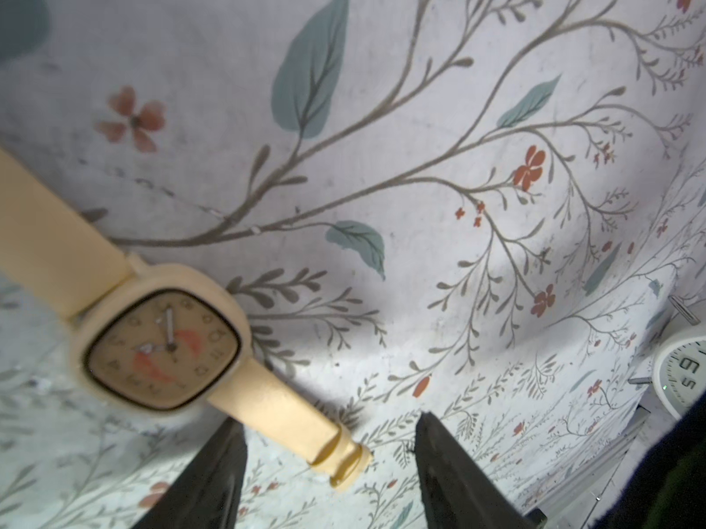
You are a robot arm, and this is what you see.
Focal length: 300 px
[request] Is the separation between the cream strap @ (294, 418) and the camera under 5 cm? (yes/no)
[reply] no
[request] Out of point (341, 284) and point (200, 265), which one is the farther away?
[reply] point (341, 284)
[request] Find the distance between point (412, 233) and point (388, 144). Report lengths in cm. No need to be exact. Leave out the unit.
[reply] 3
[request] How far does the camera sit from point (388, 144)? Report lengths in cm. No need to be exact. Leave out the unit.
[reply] 8
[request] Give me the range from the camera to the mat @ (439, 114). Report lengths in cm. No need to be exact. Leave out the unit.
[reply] 8
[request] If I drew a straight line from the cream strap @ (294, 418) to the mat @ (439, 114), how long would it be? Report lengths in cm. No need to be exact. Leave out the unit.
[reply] 10
